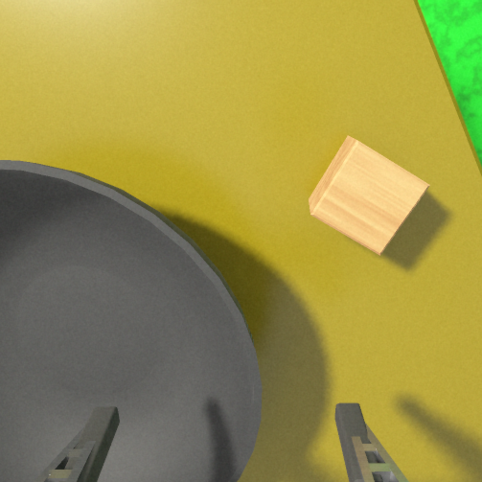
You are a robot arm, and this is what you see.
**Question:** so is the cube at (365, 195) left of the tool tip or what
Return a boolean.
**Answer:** False

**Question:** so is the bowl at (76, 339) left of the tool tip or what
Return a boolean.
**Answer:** True

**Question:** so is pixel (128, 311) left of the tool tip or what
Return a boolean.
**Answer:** True

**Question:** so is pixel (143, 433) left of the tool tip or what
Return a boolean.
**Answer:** True

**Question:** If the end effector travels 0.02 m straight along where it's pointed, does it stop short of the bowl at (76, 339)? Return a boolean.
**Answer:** True

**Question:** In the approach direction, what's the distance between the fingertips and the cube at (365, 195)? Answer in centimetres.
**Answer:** 2.9 cm ahead.

